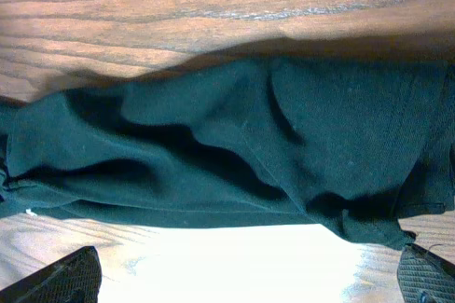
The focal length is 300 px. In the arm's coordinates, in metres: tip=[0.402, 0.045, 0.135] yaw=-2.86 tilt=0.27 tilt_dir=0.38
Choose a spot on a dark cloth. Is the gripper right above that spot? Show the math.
Dark cloth: at (282, 141)
Where the gripper would land: (295, 138)
Error right in the picture ≈ -0.008 m
Error up in the picture ≈ -0.002 m
Picture right, in the arm's axes = (cos(yaw), sin(yaw)) = (cos(-2.86), sin(-2.86)) = (-0.961, -0.278)
Picture up, in the arm's axes = (-sin(yaw), cos(yaw)) = (0.278, -0.961)
Move = error right * picture right + error up * picture up = -0.008 * (-0.961, -0.278) + (-0.002) * (0.278, -0.961) = (0.007, 0.004) m
New position = tip + move = (0.402, 0.045) + (0.007, 0.004) = (0.409, 0.049) m
Length of the move = sqrt(0.007^2 + 0.004^2) = 0.008 m
Lined up (within 0.02 m)? 0.008 < 0.02, so yes
